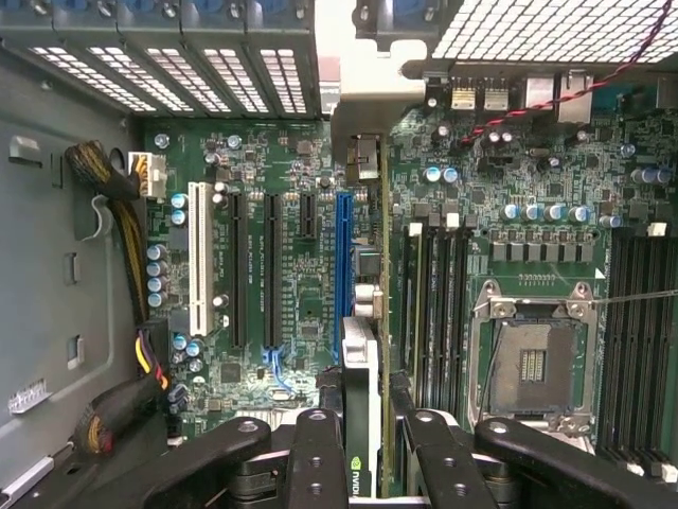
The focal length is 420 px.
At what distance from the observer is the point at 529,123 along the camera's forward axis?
0.24 meters

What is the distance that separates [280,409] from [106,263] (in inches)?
5.02

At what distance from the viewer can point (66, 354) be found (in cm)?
18.4

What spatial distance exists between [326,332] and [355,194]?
0.08 metres

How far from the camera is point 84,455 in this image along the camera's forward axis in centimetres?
17.8

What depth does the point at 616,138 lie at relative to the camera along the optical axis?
0.793ft

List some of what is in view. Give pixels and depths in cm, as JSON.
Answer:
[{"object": "motherboard", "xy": [477, 180], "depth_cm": 24.2}, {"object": "empty processor socket", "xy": [536, 366], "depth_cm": 25.0}, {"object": "gpu", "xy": [359, 354], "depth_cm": 13.8}]

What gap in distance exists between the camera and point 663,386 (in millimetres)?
251

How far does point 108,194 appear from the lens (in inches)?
7.10

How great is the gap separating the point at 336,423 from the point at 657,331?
242mm

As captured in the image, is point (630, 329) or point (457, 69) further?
point (630, 329)

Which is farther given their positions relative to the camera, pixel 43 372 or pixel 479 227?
pixel 479 227

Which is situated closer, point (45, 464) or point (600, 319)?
point (45, 464)

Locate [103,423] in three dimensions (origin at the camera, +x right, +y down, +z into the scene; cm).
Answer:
(-10.3, 7.2, 18.1)

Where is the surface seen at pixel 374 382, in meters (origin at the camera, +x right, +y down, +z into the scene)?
(0.012, 0.039, 0.132)

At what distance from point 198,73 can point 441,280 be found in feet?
0.54

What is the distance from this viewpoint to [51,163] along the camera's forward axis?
0.17m

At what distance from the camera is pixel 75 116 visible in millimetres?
186
